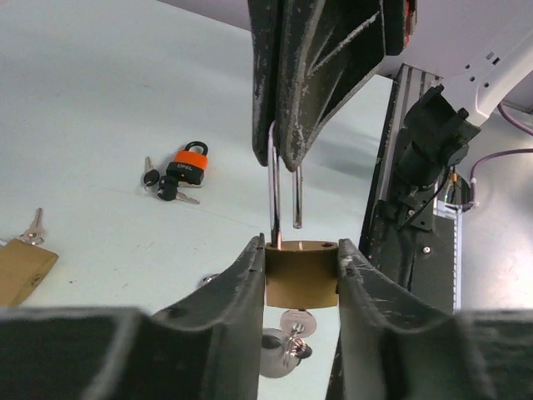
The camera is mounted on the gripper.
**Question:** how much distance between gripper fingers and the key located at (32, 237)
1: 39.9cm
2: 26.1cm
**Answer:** 1: 39.9cm

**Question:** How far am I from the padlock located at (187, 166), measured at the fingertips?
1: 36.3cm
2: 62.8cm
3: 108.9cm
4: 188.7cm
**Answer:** 1: 36.3cm

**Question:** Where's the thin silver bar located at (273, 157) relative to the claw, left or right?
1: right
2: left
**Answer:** 2: left

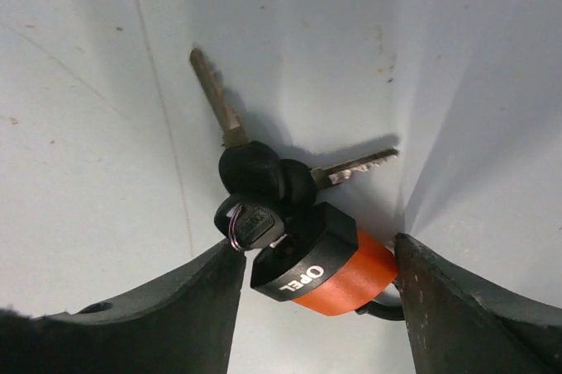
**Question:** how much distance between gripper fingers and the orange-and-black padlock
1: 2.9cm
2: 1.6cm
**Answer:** 1: 2.9cm

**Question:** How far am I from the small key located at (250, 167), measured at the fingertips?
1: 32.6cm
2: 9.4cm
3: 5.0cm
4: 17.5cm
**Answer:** 3: 5.0cm

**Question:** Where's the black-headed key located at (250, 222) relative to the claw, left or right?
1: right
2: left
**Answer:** 2: left

